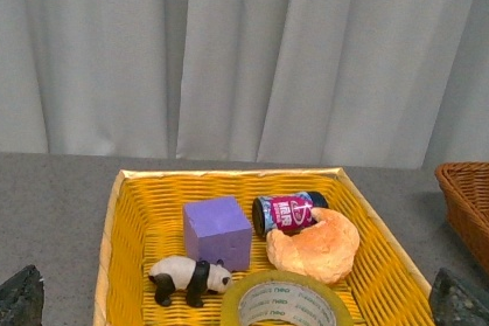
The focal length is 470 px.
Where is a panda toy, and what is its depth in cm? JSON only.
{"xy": [175, 272], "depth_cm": 44.0}
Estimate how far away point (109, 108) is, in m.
0.67
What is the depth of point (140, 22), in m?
0.60
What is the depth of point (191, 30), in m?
0.58
